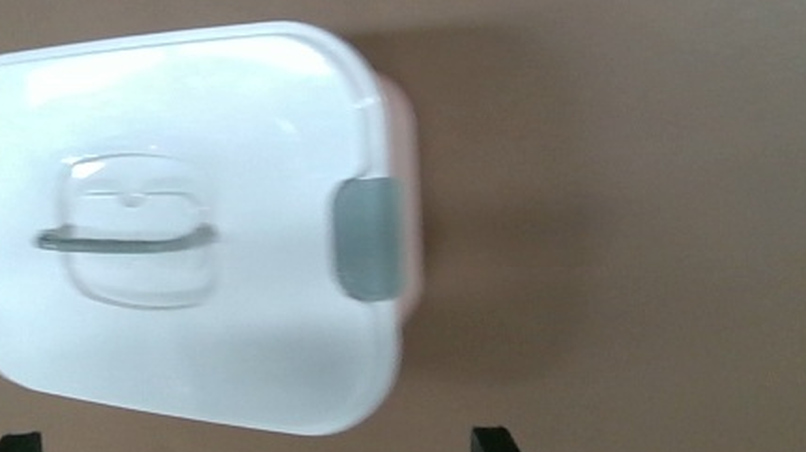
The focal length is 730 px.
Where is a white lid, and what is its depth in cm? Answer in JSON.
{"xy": [174, 210], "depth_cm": 44.0}
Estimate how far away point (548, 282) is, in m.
0.50
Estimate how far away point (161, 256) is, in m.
0.45
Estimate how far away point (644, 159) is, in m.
0.46
